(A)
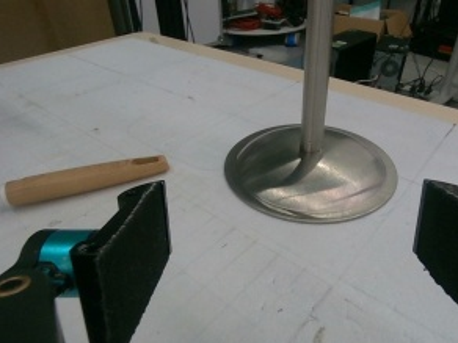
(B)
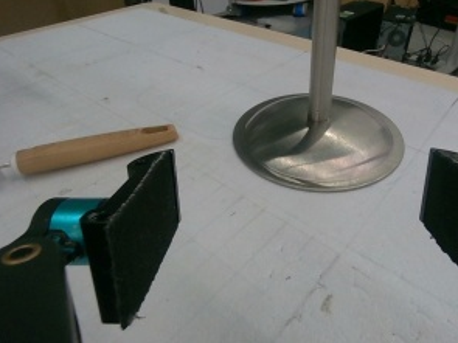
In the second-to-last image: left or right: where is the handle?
Left.
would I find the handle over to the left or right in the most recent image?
Left.
